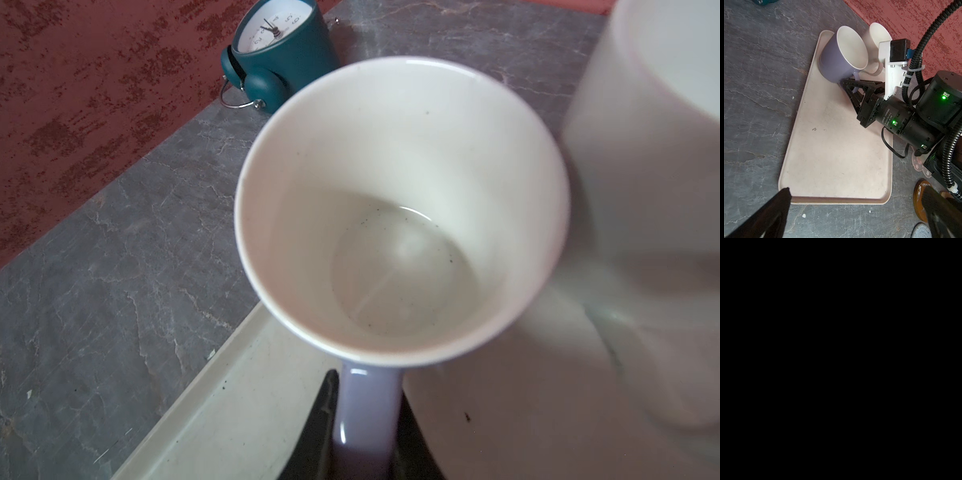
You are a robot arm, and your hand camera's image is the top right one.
Jaw opening for the lavender mug located at <834, 59>? A rough figure will do. Don't use digits.
one hundred eighteen millimetres
